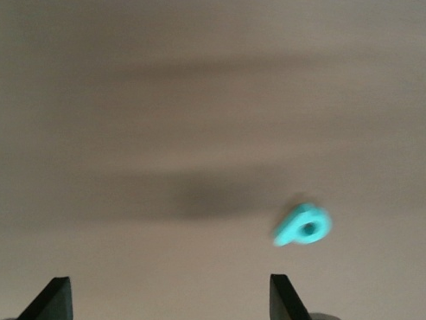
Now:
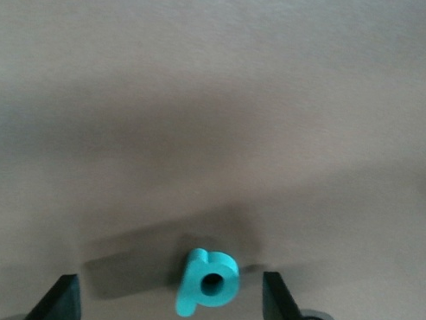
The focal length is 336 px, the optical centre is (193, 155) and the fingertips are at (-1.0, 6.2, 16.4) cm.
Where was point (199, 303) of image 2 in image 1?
[293, 240]
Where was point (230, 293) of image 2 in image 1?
[319, 235]
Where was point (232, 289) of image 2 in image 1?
[323, 232]
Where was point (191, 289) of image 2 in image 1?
[294, 230]
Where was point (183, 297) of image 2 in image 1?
[282, 235]
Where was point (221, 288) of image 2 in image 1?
[313, 232]
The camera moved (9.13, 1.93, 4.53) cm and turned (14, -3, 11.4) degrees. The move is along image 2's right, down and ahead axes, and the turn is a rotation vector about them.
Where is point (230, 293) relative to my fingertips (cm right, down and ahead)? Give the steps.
Same point in image 1: (319, 235)
Lens distortion: small
Without the rotation = (319, 235) rotated by (-14, 3, -11.4) degrees = (375, 299)
Parallax in x = 375 − 230 = 145 px
Pixels from centre = 375 − 193 = 182 px
Depth = (focal length × move right − pixels from centre × move ahead) ÷ parallax = (336 × 9.13 − 182 × 4.53) ÷ 145 = (3067.68 − 824.46) ÷ 145 = 2243.22 ÷ 145 = 15.5 cm
Right of the camera = (x − centre x) × depth ÷ focal length = (230 − 193) × 15.5 ÷ 336 = 1.7 cm
Down from the camera = (y − centre y) × depth ÷ focal length = (293 − 155) × 15.5 ÷ 336 = 6.4 cm
From the fingertips = (right, down, depth) − fingertips = (1.7, 6.4, 15.5) − (-1.0, 6.2, 16.4) = (2.7, 0.2, -0.9) cm
Would the fingertips close on that exact spot? maybe
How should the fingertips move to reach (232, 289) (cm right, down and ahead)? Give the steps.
Same point in image 1: (323, 232)
Lens distortion: small
Without the rotation = (323, 232) rotated by (-14, 3, -11.4) degrees = (378, 295)
Parallax in x = 378 − 232 = 146 px
Pixels from centre = 378 − 193 = 185 px
Depth = (focal length × move right − pixels from centre × move ahead) ÷ parallax = (336 × 9.13 − 185 × 4.53) ÷ 146 = (3067.68 − 838.05) ÷ 146 = 2229.63 ÷ 146 = 15.3 cm
Right of the camera = (x − centre x) × depth ÷ focal length = (232 − 193) × 15.3 ÷ 336 = 1.8 cm
Down from the camera = (y − centre y) × depth ÷ focal length = (289 − 155) × 15.3 ÷ 336 = 6.1 cm
From the fingertips = (right, down, depth) − fingertips = (1.8, 6.1, 15.3) − (-1.0, 6.2, 16.4) = (2.8, -0.1, -1.1) cm
Would the fingertips close on that exact spot? maybe
